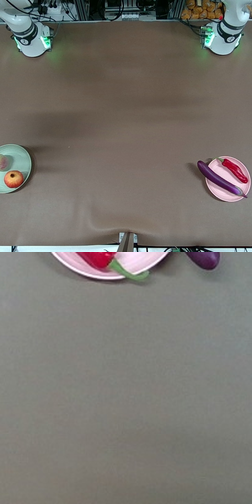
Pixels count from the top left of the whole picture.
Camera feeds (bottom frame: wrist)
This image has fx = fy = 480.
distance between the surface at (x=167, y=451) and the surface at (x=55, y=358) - 20.4 centimetres
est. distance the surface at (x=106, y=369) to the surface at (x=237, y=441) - 21.0 centimetres
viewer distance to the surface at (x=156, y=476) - 68.3 centimetres
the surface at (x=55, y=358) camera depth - 64.8 centimetres
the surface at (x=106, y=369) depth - 66.0 centimetres
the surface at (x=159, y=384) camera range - 67.3 centimetres
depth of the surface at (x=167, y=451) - 68.2 centimetres
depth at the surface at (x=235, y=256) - 67.5 centimetres
